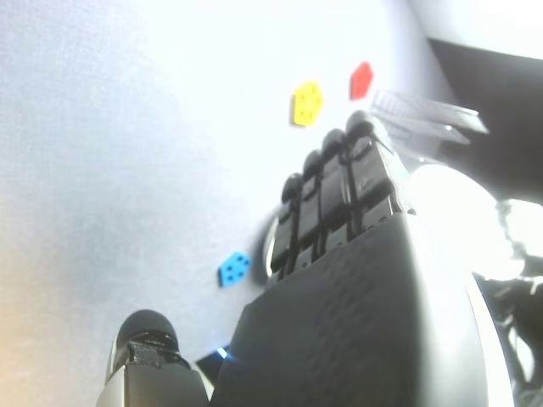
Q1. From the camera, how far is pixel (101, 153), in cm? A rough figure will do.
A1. Close to 21 cm.

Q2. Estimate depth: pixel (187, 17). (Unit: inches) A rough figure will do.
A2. Approximately 8 in.

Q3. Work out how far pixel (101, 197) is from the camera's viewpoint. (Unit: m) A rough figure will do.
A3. About 0.22 m.

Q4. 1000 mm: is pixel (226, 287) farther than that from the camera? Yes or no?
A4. no

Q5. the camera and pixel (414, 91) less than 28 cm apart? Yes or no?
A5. no

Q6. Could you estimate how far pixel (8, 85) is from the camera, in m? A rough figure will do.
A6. 0.16 m or so.

